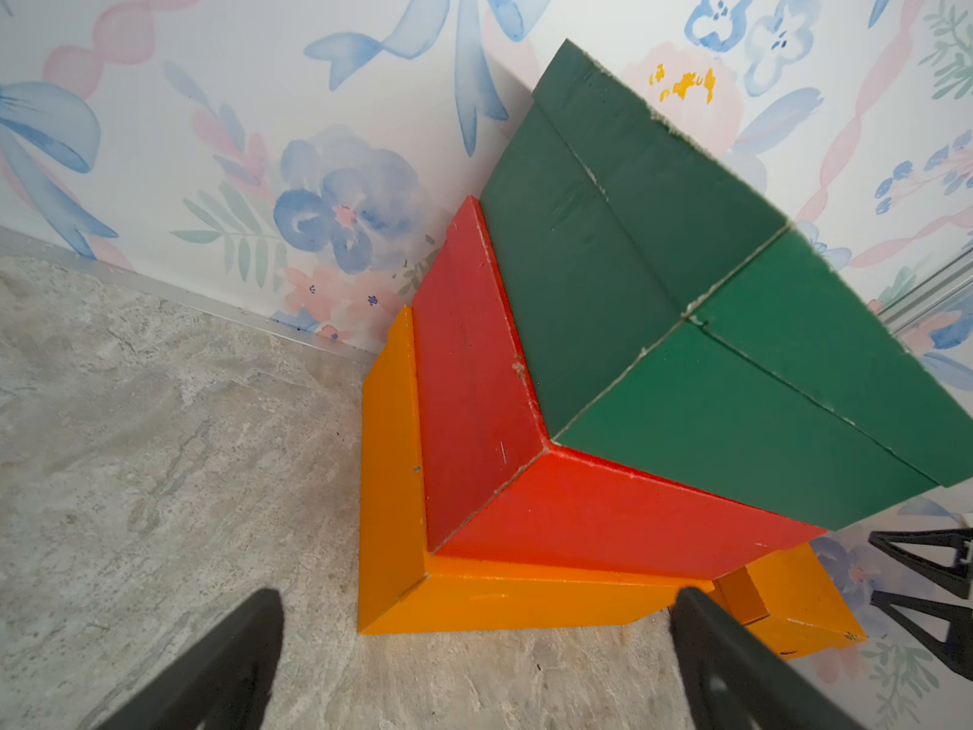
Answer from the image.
- I need the distance from the fingertips to the orange shoebox at x=422, y=591.
- The Euclidean distance from the gripper fingertips to the orange shoebox at x=422, y=591 is 18.8 cm.
